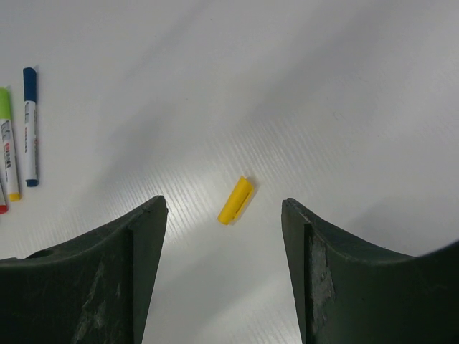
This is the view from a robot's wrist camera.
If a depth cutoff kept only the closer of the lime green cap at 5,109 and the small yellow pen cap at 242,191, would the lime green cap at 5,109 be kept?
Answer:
No.
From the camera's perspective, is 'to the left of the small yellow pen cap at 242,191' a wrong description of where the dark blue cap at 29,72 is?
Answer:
No.
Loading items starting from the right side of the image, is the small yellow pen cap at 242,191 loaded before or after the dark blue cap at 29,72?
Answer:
Before.
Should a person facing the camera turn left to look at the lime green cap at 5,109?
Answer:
No.
